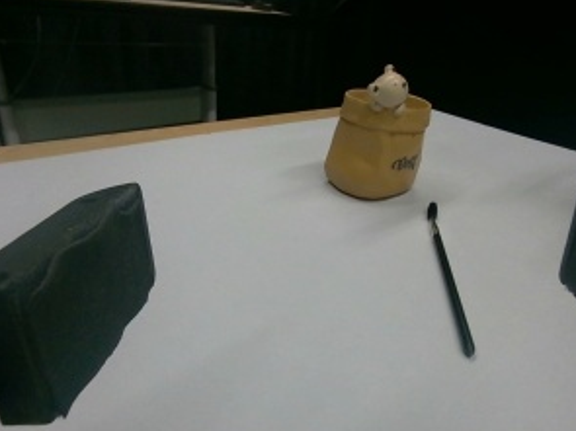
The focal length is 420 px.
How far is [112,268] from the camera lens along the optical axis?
0.226 ft

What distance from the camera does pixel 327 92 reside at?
5.027ft

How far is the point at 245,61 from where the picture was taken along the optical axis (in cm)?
243.6

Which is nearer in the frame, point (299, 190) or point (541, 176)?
point (299, 190)

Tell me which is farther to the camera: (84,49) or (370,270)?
(84,49)

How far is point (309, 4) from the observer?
8.056 ft

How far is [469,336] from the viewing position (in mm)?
202

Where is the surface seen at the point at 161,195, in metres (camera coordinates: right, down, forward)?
(-0.095, -0.015, 0.330)

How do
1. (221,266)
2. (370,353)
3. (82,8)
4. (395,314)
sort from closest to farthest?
(370,353) → (395,314) → (221,266) → (82,8)

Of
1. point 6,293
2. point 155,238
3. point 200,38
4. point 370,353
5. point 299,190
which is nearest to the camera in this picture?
point 6,293

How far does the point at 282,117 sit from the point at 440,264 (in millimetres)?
408

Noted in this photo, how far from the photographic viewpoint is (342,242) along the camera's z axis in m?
0.286

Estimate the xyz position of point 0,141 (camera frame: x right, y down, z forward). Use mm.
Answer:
(-968, -252, 1516)

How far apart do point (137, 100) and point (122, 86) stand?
17.5 centimetres

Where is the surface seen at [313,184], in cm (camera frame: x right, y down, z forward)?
(2.3, -2.7, 37.1)

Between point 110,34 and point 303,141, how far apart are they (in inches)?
66.30

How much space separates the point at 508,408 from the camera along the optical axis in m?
0.170

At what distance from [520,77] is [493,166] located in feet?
1.564

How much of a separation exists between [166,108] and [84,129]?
36.4cm

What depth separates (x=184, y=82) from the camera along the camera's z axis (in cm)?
204.9

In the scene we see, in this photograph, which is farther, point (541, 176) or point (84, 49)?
point (84, 49)

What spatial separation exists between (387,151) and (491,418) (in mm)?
211

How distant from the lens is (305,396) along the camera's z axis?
17.2 centimetres
